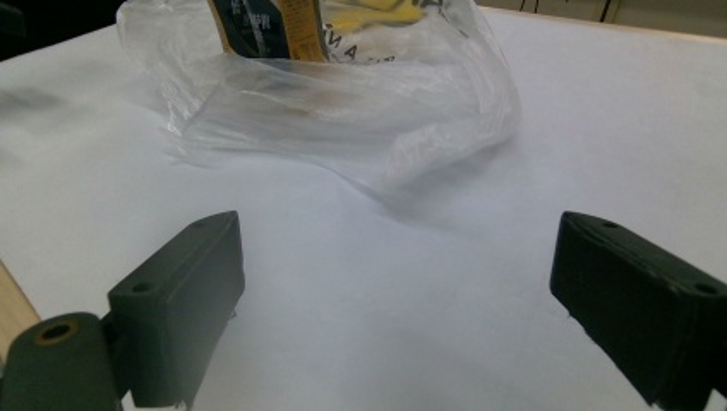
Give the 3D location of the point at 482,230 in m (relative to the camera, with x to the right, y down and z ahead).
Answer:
(0.070, 0.014, 0.216)

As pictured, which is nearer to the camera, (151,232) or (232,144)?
(151,232)

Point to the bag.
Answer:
[359,110]

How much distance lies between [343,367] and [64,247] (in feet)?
0.665

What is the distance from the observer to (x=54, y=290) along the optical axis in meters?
0.216

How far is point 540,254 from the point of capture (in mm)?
201

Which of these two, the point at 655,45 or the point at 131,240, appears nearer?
the point at 131,240

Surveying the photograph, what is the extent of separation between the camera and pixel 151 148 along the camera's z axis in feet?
1.002

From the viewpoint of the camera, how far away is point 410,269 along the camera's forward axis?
20.1 cm

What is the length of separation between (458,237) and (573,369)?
0.084 meters

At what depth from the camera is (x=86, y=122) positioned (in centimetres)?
34.6

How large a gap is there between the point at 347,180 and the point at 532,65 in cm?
22.2

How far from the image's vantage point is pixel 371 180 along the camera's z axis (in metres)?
0.253

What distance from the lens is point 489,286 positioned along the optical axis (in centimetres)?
19.0

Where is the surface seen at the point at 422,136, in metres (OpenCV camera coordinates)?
(0.044, -0.052, 0.273)

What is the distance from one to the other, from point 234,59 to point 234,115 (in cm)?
4.5

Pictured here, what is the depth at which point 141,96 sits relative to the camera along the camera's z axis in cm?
37.0

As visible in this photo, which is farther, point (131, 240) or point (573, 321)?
point (131, 240)
